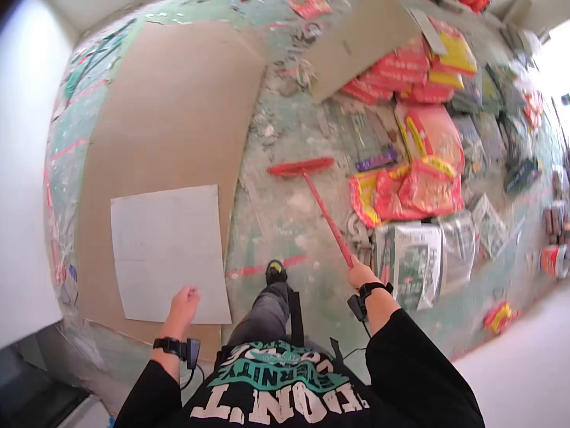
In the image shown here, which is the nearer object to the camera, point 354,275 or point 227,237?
point 354,275

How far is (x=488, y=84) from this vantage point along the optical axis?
1265 millimetres

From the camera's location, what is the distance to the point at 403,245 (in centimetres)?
104.8

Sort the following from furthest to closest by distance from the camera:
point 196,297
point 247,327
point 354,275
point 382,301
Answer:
point 247,327
point 354,275
point 196,297
point 382,301

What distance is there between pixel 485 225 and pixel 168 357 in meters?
1.90

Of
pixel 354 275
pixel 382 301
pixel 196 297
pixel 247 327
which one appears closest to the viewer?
pixel 382 301

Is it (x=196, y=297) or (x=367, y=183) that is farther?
(x=367, y=183)

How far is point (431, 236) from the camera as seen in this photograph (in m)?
1.06

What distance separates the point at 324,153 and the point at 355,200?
1.114 ft

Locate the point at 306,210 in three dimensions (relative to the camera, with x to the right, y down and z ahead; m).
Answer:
(0.124, -0.021, 1.368)

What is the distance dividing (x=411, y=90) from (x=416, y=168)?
0.52 metres

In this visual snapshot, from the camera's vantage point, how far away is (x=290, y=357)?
0.39m

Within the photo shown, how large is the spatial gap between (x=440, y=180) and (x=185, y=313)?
1.47m

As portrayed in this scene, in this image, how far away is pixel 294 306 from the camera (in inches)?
26.79

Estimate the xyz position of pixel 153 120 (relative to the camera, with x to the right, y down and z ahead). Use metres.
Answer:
(-0.908, -0.631, 1.363)

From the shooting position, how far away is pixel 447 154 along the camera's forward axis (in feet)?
3.94

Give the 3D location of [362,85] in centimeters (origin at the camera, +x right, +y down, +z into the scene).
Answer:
(42.6, -74.9, 118.5)

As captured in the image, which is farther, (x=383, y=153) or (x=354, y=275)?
(x=383, y=153)

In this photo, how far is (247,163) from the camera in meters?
1.37

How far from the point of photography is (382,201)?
1.31 m

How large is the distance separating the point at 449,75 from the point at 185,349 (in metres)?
1.68

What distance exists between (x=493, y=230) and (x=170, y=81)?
2.63 meters

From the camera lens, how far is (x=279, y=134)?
4.546 ft
